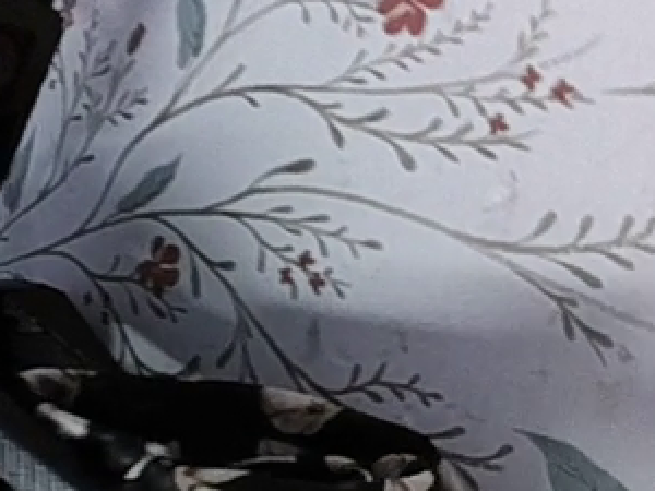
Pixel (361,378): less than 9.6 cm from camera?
no

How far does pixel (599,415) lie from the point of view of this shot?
roughly 11.0 cm

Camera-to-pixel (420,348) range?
roughly 13.2 cm

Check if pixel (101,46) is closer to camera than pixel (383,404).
no

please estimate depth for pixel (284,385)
roughly 15.2 cm

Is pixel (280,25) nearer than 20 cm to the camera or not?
yes

